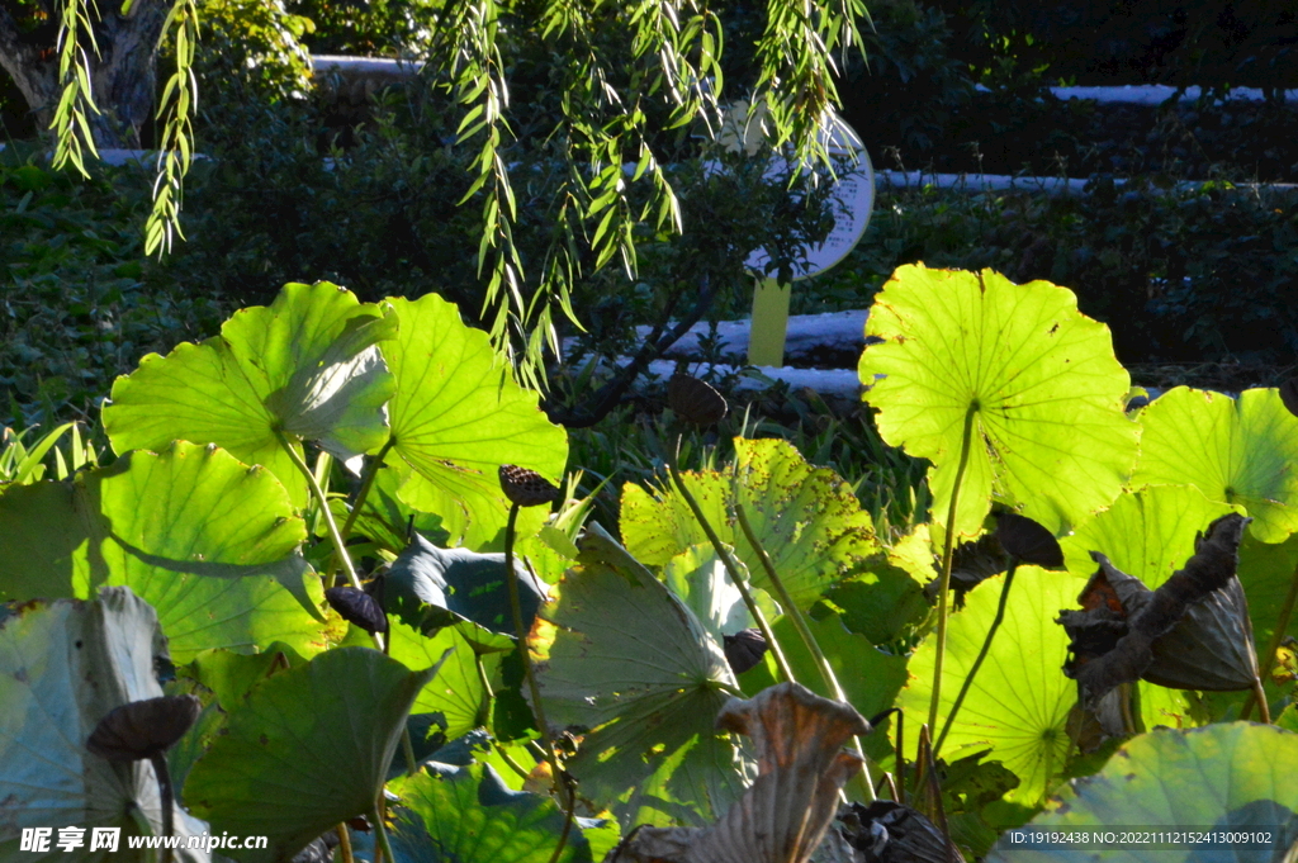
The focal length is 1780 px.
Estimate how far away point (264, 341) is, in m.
1.91
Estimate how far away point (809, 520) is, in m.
2.10
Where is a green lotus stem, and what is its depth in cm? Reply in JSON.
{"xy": [947, 563], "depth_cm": 169.1}
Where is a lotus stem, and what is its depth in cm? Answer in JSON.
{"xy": [529, 662], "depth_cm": 154.7}
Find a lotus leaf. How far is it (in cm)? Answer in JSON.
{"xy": [1005, 392], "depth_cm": 176.5}
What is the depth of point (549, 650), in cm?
157.5
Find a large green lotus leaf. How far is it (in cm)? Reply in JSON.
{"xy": [638, 692], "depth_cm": 157.0}
